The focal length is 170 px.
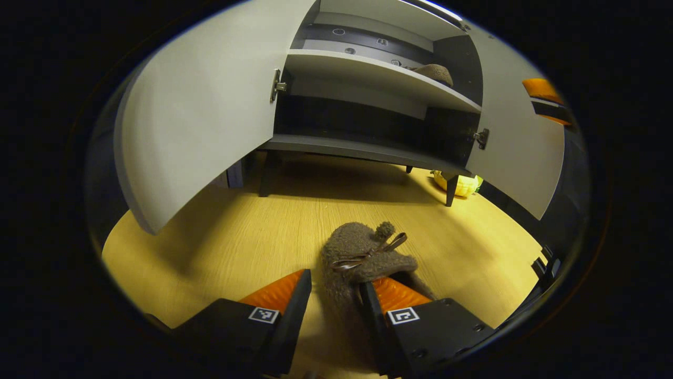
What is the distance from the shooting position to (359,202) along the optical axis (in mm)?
357

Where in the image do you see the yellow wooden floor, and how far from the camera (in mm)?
(246, 236), 215 mm

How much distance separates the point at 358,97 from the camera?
47.7 cm

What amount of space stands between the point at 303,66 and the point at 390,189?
42.5 centimetres

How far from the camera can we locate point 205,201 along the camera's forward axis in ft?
0.864

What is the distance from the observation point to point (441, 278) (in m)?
0.188

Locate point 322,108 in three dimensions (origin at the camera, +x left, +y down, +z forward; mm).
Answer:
(48, -318, 496)

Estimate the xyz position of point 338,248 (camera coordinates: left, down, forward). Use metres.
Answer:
(-0.003, 0.068, 0.171)

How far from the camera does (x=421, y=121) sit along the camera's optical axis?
0.525m

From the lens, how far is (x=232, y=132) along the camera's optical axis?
0.125 metres

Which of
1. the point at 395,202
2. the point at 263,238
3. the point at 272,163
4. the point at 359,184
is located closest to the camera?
the point at 263,238

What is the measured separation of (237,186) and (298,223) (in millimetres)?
183

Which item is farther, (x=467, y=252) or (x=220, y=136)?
(x=467, y=252)

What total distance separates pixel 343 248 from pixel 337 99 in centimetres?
52.0

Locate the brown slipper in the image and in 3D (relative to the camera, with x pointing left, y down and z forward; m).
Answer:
[362,263], at (-0.023, 0.071, 0.136)

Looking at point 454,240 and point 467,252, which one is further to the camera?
point 454,240

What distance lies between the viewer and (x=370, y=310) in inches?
3.17

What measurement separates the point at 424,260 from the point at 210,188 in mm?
458

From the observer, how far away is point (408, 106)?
493mm
